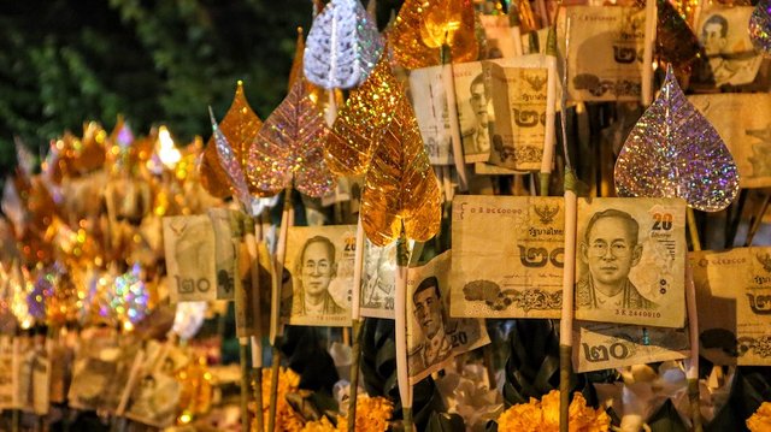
* **the silver glitter leaf at (676, 155) distance from viewpoint:** 856mm.
* **viewer distance to the wooden stick at (454, 122):** 944mm.
* **larger camera distance point (530, 11) or the glittery leaf ornament at (400, 183):** Point (530, 11).
* **the twenty baht banknote at (436, 321) depth from viewpoint:** 896mm.
* **camera range to point (413, 22):** 973mm.
* **point (723, 319) observed depth:** 887mm.
* **measured depth of point (528, 119):** 933mm.
